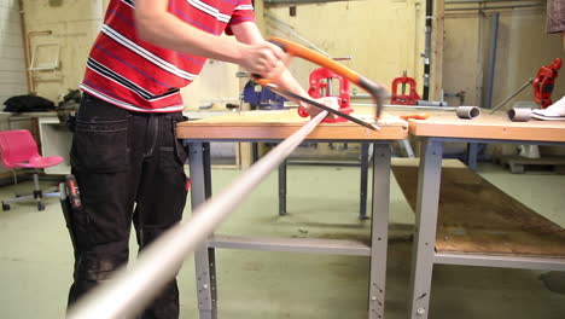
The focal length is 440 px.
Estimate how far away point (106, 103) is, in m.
1.409
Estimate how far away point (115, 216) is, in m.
1.452
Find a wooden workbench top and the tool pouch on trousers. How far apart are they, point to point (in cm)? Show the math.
Wooden workbench top: at (285, 128), depth ≈ 157.4 cm
Tool pouch on trousers: at (74, 214), depth ≈ 141.8 cm
Offset in the image plane ≈ 73.8 cm
Depth offset = 157.4 - 141.8 = 15.6 cm
Total distance = √(offset in the image plane² + depth offset²) = √(73.8² + 15.6²) = 75.4 cm
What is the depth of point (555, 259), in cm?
152.4
